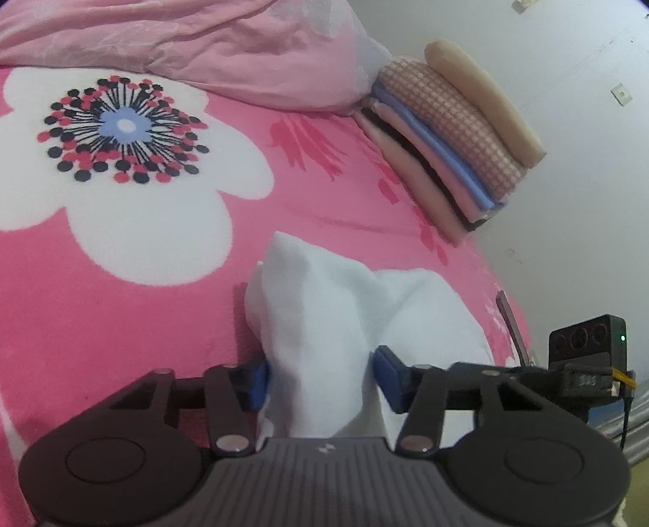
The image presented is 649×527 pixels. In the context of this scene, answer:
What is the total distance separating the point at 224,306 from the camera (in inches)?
6.35

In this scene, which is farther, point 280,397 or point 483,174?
point 483,174

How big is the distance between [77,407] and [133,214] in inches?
4.20

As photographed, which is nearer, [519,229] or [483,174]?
[483,174]

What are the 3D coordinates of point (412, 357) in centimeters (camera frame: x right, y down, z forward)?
(4.6, 4.9, 15.4)

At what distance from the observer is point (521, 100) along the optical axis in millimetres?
848

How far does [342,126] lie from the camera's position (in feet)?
1.458

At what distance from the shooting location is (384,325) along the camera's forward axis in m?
0.159

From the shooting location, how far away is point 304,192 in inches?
10.88

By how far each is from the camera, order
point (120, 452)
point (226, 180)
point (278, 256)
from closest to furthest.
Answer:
point (120, 452)
point (278, 256)
point (226, 180)

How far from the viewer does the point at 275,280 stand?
0.140 meters

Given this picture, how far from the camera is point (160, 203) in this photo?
167mm

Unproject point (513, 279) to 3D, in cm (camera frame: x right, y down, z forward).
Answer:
(70.0, 5.1, 101.3)

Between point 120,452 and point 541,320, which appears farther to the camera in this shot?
point 541,320

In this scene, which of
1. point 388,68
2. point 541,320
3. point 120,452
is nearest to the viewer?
point 120,452

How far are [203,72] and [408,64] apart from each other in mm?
335

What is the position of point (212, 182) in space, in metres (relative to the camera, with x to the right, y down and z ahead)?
(-0.078, -0.058, 0.206)

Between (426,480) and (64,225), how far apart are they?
7.07 inches

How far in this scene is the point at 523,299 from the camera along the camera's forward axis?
1000mm

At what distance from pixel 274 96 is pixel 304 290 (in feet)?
0.898

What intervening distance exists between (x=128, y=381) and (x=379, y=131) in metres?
0.504

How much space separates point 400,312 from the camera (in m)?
0.169

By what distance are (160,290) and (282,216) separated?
4.65 inches
